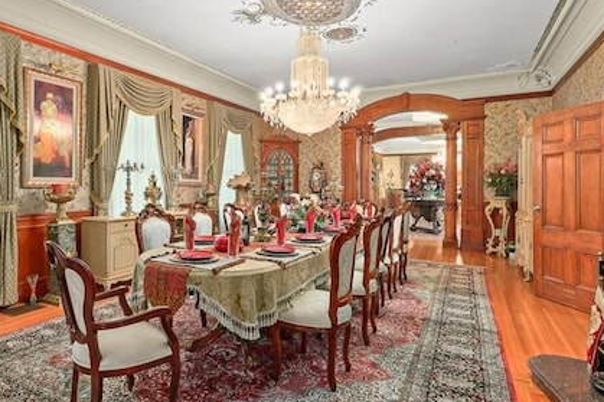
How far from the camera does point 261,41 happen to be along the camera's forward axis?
5339 mm

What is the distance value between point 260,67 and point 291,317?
4.97 meters

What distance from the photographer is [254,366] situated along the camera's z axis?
2.82 meters

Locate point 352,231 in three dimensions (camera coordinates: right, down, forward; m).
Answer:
(0.31, 0.20, 2.67)

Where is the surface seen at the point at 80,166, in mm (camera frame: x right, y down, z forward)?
(-2780, -431, 4570)

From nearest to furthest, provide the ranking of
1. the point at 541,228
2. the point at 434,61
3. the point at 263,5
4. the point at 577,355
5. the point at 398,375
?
1. the point at 398,375
2. the point at 577,355
3. the point at 263,5
4. the point at 541,228
5. the point at 434,61

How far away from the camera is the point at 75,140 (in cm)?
449

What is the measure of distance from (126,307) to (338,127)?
708cm

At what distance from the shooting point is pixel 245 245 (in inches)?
128

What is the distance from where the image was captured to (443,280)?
5.62m

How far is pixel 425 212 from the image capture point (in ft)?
40.4

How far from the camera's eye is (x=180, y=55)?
18.7ft

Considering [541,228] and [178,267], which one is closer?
[178,267]

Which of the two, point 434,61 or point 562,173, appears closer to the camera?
point 562,173

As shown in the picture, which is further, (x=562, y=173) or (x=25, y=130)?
(x=562, y=173)

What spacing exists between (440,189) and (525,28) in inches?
321

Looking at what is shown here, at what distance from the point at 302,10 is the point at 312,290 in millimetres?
2915

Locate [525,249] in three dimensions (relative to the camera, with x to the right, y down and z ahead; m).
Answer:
(3.08, 0.67, 6.03)

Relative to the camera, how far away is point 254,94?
8.31 m

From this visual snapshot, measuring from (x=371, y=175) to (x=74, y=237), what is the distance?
731cm

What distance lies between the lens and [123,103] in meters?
5.05

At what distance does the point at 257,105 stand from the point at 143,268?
6.47 m

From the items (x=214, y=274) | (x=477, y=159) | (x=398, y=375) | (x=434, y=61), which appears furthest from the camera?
(x=477, y=159)
